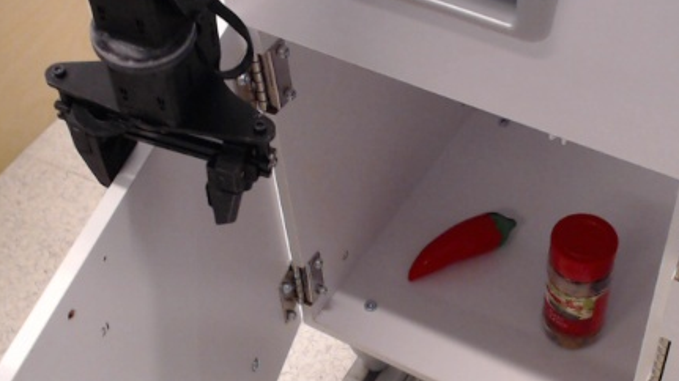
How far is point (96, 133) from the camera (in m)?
0.42
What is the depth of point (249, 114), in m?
0.41
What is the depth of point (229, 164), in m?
0.41
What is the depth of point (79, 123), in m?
0.42
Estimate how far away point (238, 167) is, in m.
0.41
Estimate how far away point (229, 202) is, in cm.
43.0
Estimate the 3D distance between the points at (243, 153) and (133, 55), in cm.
6.9
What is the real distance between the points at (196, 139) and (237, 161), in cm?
2.4
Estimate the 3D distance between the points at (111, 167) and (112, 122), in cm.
3.3
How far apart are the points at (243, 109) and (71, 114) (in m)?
0.08
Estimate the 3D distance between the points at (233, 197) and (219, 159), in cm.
2.2
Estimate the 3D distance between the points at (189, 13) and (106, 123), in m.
0.10
